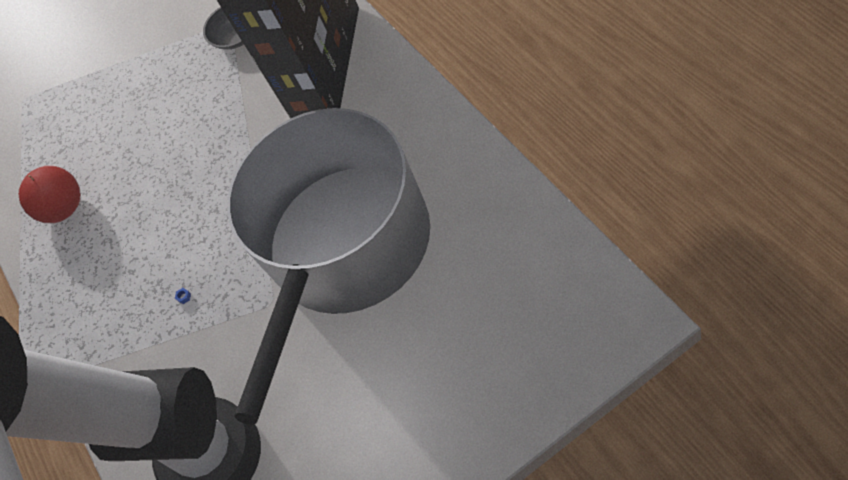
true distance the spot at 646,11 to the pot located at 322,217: 1174 mm
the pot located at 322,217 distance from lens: 1127 mm
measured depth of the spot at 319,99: 1147 mm
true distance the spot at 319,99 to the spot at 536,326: 386 mm
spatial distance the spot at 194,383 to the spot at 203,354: 191 mm
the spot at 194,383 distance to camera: 893 mm
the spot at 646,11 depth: 2032 mm
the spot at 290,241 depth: 1122 mm
